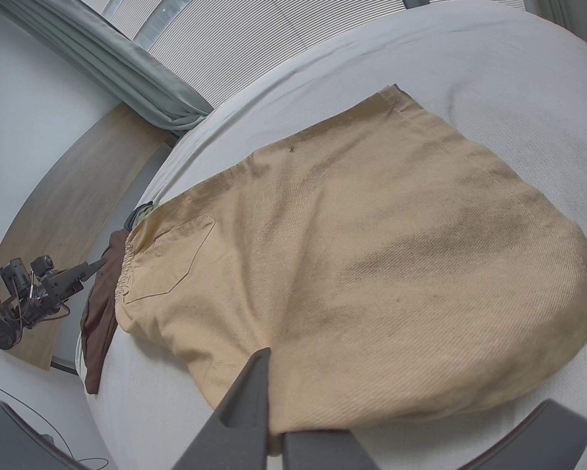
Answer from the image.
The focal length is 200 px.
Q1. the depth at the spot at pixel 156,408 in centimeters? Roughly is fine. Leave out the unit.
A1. 14

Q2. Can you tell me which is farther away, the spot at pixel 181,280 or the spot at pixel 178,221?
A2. spot at pixel 178,221

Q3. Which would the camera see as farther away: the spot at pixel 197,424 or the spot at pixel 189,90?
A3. spot at pixel 189,90

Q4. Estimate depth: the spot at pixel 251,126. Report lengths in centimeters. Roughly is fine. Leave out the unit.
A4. 39

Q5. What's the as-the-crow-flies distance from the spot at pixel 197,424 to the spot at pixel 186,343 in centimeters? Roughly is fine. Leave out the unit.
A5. 8

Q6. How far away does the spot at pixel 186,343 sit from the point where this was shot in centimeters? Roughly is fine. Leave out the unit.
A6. 11

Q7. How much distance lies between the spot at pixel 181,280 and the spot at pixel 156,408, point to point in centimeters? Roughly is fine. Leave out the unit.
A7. 16

